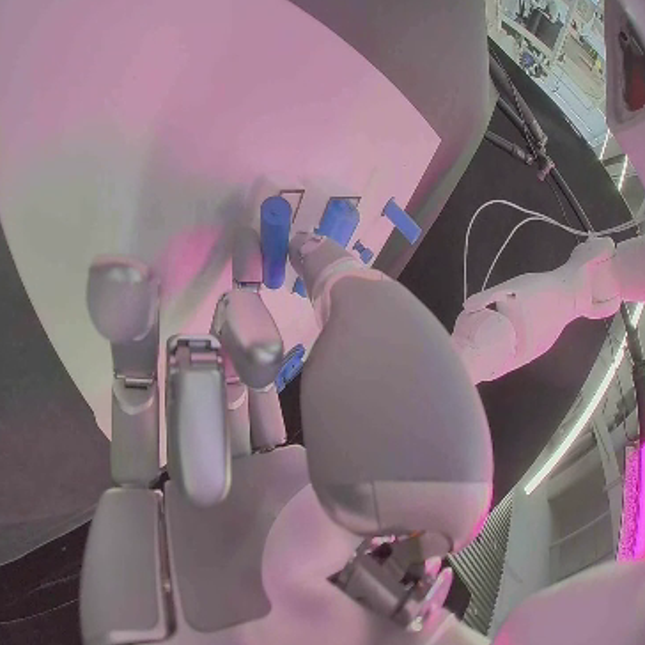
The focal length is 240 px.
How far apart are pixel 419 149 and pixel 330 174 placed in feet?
0.514

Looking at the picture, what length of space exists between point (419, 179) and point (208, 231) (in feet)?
0.970

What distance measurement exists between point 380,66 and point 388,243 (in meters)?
0.302

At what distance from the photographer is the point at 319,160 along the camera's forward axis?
128 mm

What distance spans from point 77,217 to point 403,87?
201 millimetres

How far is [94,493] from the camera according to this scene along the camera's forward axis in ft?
0.574

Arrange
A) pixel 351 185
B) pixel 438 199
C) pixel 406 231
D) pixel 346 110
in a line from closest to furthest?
pixel 346 110, pixel 351 185, pixel 406 231, pixel 438 199

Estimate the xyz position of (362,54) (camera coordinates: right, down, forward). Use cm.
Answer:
(2.6, -11.3, 9.5)

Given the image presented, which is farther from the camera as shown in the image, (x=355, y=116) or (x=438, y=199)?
(x=438, y=199)

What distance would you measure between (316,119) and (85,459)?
27.6 centimetres

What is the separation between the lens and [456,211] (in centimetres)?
63.6

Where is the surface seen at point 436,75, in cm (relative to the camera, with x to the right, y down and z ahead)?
(11.2, -17.6, 16.1)

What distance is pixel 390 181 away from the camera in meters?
0.225

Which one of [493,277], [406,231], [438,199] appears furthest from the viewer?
[493,277]

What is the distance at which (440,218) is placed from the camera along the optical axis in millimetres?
664

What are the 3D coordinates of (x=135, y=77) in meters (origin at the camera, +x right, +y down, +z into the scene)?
(-0.051, -0.057, 0.039)

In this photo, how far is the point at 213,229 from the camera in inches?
4.06

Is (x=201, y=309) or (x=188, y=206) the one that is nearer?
(x=188, y=206)

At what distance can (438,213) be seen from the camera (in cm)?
63.9

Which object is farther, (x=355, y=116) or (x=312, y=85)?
(x=355, y=116)

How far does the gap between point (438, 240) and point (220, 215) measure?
0.731 m

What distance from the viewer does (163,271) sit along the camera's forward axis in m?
0.094

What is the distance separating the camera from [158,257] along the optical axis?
88 millimetres
